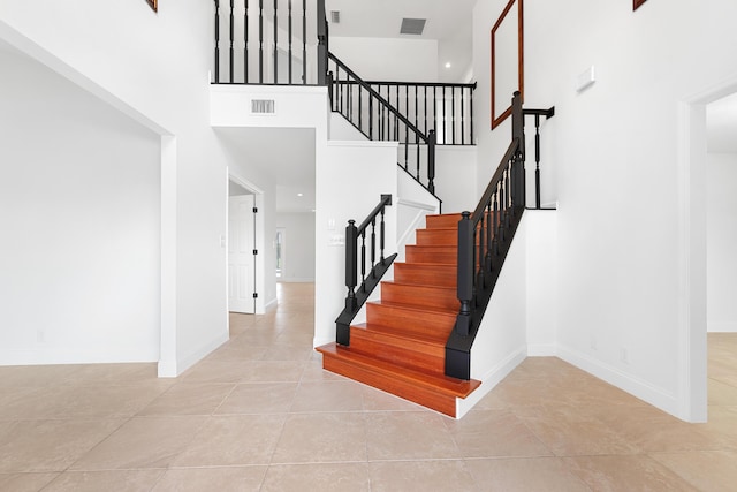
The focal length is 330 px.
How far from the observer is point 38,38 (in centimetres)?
165

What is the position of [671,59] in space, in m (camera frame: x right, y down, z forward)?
(2.05, -1.26, 2.22)

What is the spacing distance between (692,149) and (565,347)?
2.01 meters

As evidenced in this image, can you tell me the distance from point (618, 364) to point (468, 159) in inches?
156

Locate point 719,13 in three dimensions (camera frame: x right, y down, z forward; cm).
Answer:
(205, -136, 192)

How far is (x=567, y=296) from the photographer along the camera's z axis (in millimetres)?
3273

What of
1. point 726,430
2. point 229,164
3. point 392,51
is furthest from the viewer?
point 392,51

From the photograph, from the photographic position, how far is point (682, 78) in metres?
2.15

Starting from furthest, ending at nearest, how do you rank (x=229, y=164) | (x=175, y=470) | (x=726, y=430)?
(x=229, y=164) → (x=726, y=430) → (x=175, y=470)

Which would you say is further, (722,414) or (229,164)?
(229,164)

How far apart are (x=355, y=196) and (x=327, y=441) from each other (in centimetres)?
252

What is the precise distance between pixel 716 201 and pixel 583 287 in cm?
324

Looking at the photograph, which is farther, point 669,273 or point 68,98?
point 68,98

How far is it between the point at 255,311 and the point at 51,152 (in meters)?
3.54

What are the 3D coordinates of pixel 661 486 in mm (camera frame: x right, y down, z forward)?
(1396, 1146, 1563)

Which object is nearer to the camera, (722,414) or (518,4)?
(722,414)

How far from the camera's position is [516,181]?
3.43 meters

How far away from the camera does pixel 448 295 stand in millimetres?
3049

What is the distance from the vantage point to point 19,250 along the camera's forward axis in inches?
131

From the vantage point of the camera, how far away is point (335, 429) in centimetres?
209

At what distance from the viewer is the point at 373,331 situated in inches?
118

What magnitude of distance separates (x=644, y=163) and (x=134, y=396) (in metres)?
4.29

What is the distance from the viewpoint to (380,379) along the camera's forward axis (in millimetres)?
2674
